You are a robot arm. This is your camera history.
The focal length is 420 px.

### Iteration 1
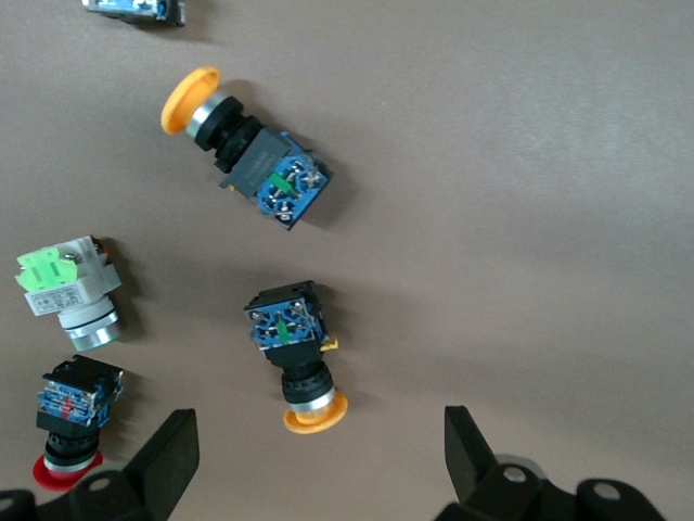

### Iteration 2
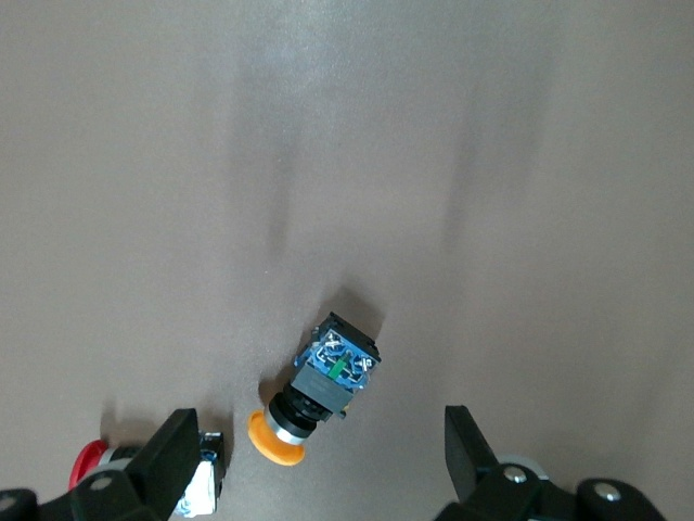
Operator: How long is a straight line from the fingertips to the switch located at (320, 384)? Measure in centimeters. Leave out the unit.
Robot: 5.7
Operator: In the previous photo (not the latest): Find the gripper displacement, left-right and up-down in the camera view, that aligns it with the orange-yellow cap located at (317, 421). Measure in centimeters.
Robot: left: 0.7; down: 3.9
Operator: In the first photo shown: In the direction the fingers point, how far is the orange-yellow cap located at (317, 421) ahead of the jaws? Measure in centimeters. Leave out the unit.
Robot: 6.9
